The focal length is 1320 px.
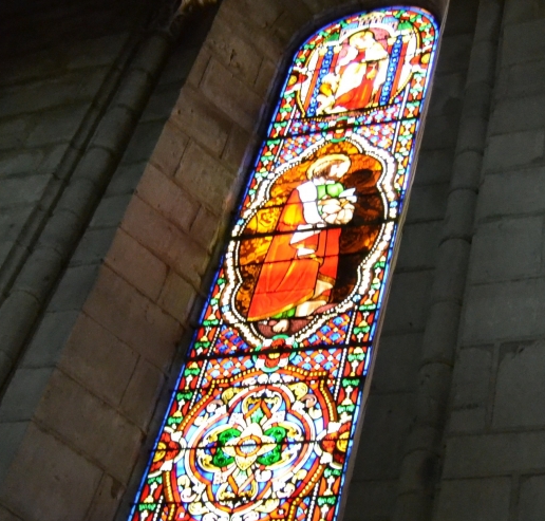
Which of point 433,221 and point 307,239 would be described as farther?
point 307,239

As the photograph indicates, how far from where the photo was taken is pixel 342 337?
6.00 m

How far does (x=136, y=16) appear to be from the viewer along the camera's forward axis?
7.89m

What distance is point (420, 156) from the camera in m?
5.94

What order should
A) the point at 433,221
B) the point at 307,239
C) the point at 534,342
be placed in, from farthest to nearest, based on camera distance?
the point at 307,239, the point at 433,221, the point at 534,342

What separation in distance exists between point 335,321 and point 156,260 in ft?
3.31

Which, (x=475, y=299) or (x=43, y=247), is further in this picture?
(x=43, y=247)

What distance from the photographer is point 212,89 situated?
749 centimetres

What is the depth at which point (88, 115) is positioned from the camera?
7.18m

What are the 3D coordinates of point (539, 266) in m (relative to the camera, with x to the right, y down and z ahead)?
(0.98, 0.02, 4.86)

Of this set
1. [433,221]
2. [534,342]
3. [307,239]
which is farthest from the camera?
[307,239]

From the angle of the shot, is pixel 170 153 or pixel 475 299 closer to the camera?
pixel 475 299

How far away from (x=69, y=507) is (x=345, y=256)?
72.8 inches

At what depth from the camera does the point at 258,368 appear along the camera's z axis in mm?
6037

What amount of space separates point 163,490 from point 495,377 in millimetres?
1833

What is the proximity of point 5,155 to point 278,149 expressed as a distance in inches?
59.5

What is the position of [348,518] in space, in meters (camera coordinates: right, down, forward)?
(0.25, 0.87, 4.43)

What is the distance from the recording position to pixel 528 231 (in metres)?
5.04

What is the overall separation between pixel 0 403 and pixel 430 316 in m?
1.96

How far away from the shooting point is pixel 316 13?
27.2 ft

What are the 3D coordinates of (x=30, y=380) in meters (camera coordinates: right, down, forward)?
(-1.05, 0.52, 5.70)

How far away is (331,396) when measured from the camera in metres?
5.72

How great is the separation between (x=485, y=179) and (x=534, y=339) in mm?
1012
